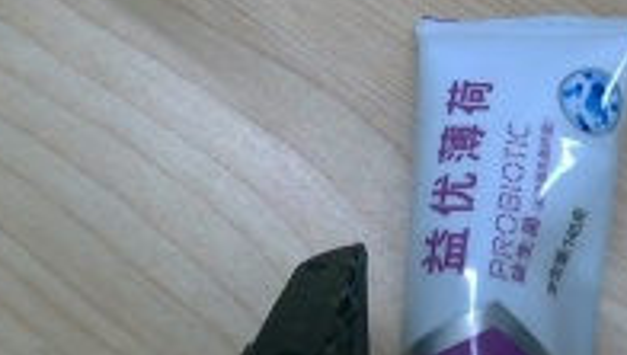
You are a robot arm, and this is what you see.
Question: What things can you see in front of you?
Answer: I can see a white tube with printed writing, a wood-grain surface, and a dark gripper finger at the bottom edge.

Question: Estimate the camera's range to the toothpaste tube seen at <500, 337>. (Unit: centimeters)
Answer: 10.6 centimeters

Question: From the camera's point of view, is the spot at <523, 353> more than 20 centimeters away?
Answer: no

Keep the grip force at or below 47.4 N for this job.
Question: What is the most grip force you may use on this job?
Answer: I may use at most 47.4 N of grip force.

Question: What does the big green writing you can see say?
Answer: The big writing is purple, not green; it reads 益优薄荷.

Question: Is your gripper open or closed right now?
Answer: I can't tell, because only one part of the gripper is in view.

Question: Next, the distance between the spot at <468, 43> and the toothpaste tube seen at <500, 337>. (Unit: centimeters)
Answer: 5.7 centimeters

